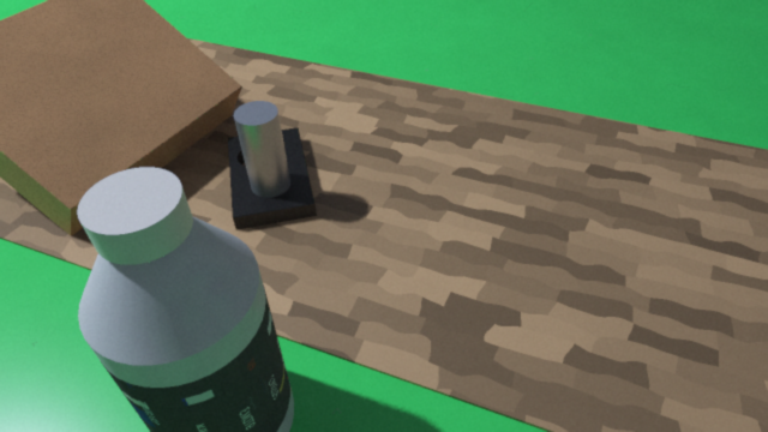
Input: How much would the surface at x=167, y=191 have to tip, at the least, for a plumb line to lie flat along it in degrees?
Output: 90°
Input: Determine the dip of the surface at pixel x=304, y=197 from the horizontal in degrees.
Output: 0°
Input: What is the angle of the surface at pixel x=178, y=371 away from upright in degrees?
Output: 0°
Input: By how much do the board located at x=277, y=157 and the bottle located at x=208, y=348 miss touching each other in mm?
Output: 93 mm
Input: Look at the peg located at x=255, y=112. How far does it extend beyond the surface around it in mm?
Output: 56 mm
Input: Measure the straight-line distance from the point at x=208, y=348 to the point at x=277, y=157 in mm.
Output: 179 mm
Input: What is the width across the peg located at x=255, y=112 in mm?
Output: 26 mm
